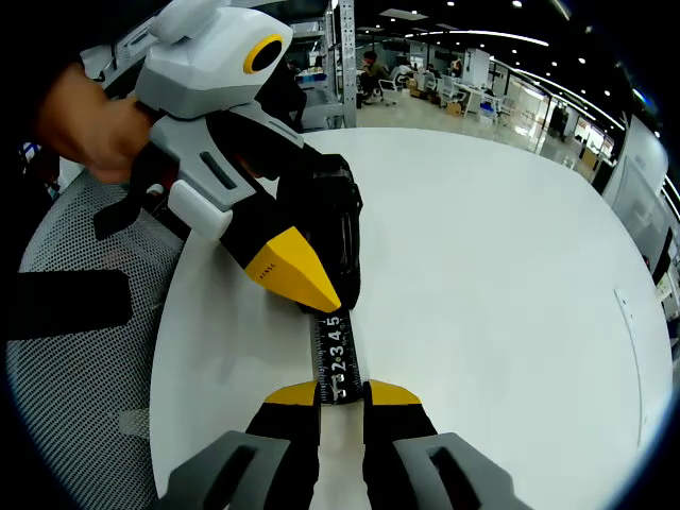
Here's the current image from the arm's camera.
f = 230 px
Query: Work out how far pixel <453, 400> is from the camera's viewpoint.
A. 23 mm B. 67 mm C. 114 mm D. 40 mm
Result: C.
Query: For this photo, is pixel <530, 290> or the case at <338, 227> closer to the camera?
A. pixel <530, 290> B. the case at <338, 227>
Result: B.
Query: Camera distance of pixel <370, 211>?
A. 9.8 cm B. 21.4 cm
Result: B.
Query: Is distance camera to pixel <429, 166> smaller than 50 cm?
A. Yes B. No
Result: A.
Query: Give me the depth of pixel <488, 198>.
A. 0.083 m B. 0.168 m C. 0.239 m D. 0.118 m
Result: C.
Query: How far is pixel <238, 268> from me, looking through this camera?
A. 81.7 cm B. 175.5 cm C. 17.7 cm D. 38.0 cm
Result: C.
